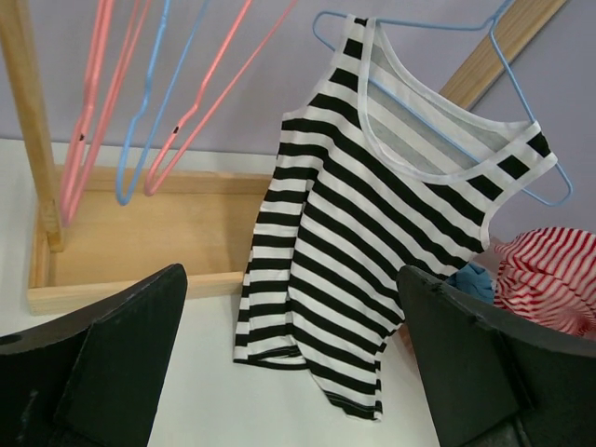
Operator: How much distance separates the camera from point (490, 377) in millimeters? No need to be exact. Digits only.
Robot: 80
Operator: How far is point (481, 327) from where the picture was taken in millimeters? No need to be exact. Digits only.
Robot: 85
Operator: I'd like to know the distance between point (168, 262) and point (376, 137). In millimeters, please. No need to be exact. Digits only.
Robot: 390
